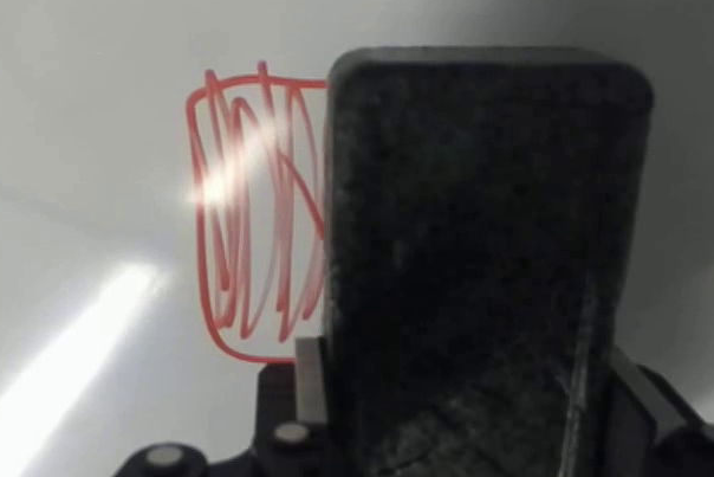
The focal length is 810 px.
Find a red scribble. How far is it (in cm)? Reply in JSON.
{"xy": [258, 216], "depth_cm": 20.5}
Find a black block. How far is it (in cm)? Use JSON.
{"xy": [488, 193], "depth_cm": 13.5}
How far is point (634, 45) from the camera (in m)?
0.179
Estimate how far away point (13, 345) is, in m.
0.230
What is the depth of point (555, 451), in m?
0.150
